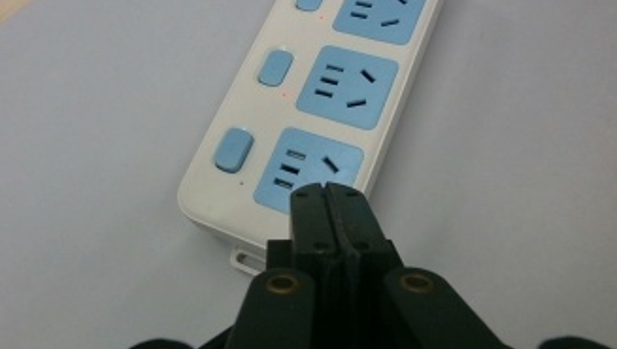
Question: Has pixel <251, 104> got more than 0.08 m of space between it and the camera? (Y/N)
Answer: Y

Question: Are the camera and the blue rocker switch located at <233, 148> less than 0.4 m apart? (Y/N)
Answer: Y

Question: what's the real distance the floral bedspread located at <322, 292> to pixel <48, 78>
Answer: floral bedspread not found

